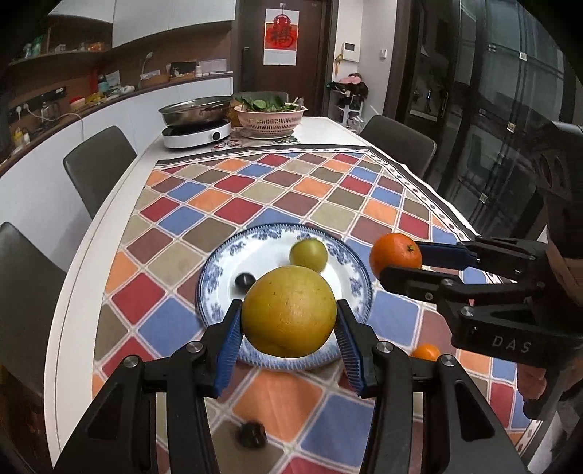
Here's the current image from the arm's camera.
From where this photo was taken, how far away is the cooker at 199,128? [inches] 23.4 in
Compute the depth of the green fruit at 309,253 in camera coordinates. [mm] 261 mm
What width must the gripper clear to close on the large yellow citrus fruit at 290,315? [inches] 1.9 in
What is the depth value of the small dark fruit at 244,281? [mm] 256 mm
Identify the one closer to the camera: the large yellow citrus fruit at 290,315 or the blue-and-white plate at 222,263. the large yellow citrus fruit
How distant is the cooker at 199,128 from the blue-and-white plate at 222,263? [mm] 539 mm
